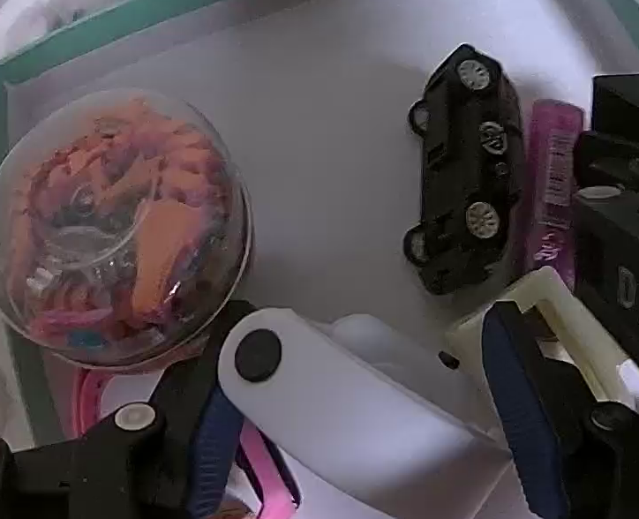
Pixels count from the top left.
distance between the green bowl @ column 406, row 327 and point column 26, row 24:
No green bowl in this image
point column 311, row 26 depth value:
7 inches
purple tube pixel:
column 549, row 170
black toy car (x, y):
column 467, row 170
